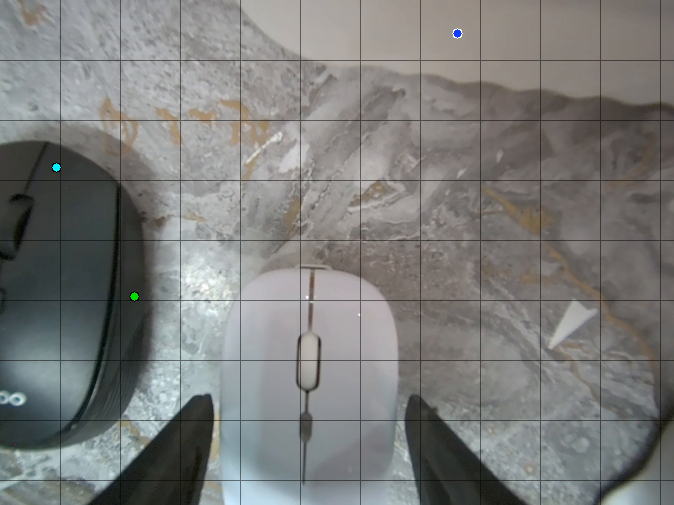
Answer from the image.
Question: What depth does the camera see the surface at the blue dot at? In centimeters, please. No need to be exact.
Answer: Approximately 9 cm.

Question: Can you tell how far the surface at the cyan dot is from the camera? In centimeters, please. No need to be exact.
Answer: 7 cm, roughly.

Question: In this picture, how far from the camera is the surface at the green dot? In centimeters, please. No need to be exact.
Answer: Looks like 9 cm.

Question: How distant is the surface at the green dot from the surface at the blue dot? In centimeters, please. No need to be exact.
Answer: They're about 13 cm apart.

